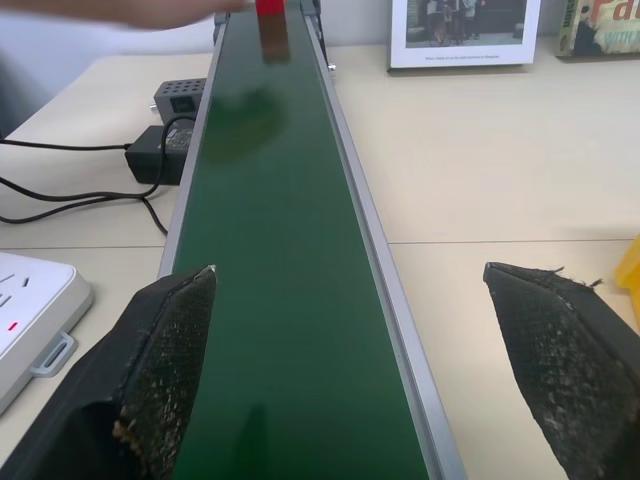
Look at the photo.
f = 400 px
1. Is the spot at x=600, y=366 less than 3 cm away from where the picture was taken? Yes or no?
No
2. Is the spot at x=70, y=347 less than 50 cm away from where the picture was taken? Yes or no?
Yes
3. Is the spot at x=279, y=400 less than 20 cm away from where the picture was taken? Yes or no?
Yes
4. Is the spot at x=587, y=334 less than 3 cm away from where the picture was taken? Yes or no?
No
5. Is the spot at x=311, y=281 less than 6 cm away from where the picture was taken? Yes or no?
No
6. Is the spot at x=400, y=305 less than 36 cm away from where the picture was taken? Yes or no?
Yes
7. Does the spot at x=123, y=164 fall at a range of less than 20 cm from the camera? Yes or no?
No
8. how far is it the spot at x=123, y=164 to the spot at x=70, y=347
21.6 cm
